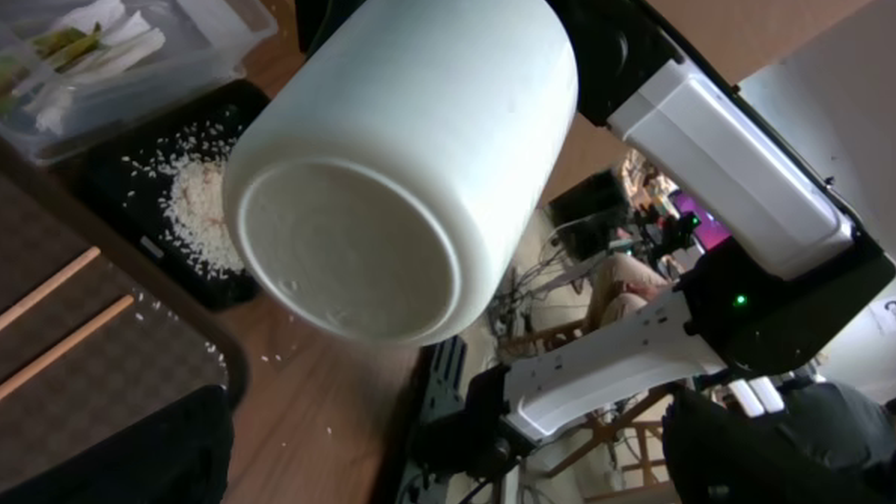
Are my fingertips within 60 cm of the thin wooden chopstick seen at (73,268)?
Yes.
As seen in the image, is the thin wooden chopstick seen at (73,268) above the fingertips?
Yes.
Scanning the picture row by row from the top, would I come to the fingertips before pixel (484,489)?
Yes.
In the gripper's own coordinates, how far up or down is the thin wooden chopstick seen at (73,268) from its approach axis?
11.6 cm down.
